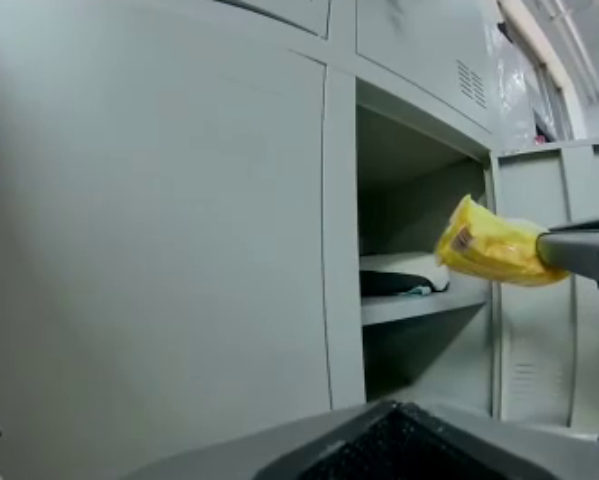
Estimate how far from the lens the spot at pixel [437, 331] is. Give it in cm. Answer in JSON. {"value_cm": 45}
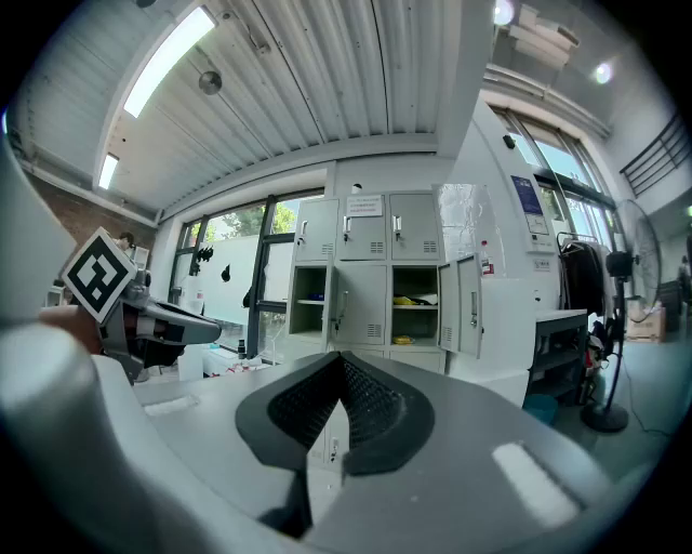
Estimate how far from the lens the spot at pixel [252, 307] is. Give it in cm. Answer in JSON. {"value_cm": 176}
